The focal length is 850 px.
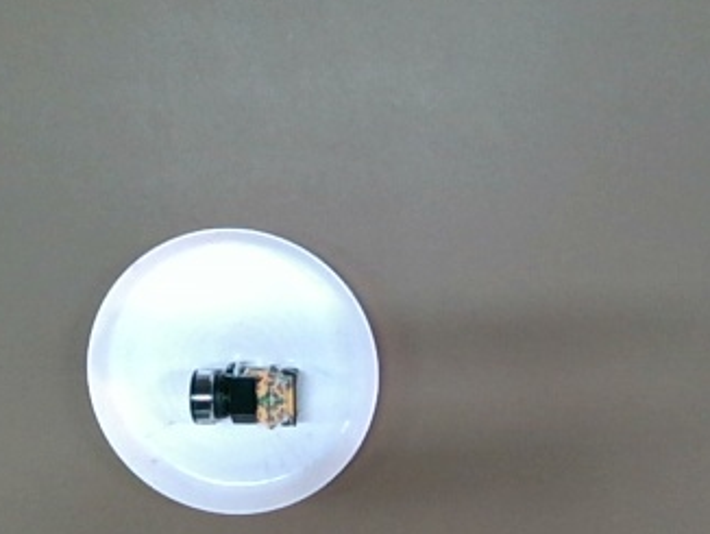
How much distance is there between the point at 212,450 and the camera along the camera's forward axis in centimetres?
55.0

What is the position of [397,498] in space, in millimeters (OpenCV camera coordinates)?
(28, 155, 551)

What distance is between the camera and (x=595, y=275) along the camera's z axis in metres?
0.534

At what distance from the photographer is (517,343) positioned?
540 millimetres

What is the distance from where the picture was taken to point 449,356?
1.779 ft

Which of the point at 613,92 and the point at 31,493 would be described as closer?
the point at 613,92

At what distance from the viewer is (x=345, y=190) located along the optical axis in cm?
53.6

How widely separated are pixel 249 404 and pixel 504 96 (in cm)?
24.4

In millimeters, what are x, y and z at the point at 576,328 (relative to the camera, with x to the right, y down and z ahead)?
(141, 40, 537)

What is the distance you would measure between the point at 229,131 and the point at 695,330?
12.57 inches

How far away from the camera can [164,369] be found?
21.51 inches

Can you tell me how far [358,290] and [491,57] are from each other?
16.2 cm

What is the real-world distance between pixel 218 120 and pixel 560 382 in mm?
272

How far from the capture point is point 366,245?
1.766 ft

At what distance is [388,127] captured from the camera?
53.1 cm

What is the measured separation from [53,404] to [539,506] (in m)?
0.331

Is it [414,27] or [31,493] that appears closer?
[414,27]

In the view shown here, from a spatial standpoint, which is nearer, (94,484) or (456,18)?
(456,18)

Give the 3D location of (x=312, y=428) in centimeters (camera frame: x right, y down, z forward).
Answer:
(-2.8, 10.6, 54.6)

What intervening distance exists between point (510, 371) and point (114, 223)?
27.0cm

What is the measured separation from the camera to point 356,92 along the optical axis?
0.530 meters
